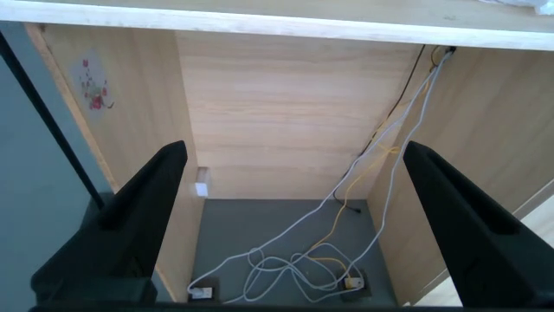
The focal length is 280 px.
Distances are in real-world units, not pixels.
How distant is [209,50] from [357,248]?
90.3 centimetres

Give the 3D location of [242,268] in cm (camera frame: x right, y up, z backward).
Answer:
(-13.3, -39.1, -109.0)

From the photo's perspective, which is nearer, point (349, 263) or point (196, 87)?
point (196, 87)

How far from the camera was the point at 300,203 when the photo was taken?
1281mm

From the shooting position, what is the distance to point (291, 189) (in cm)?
125.4

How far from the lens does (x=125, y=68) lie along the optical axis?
0.480 meters

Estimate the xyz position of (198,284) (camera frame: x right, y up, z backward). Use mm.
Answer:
(-286, -433, -1046)

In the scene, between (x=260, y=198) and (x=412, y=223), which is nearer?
(x=412, y=223)

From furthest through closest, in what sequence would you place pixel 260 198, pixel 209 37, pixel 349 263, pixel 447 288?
pixel 260 198 > pixel 349 263 > pixel 447 288 > pixel 209 37

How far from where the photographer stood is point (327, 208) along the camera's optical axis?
127.2cm

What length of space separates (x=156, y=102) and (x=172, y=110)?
0.410 feet

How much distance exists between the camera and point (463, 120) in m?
0.757

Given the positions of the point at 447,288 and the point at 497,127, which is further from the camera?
the point at 447,288

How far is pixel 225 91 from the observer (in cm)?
88.8

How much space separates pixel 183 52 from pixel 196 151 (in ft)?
1.223

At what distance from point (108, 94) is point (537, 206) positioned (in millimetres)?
783

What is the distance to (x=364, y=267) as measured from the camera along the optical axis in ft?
3.711

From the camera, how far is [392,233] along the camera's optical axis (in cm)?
109.8

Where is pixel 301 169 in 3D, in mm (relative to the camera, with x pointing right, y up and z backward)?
(92, -25, -1167)

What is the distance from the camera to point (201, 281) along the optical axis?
105.4 cm

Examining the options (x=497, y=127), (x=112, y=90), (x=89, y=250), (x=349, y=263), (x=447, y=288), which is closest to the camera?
(x=89, y=250)

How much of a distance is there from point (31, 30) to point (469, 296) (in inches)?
15.67

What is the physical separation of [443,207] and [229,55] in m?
0.793
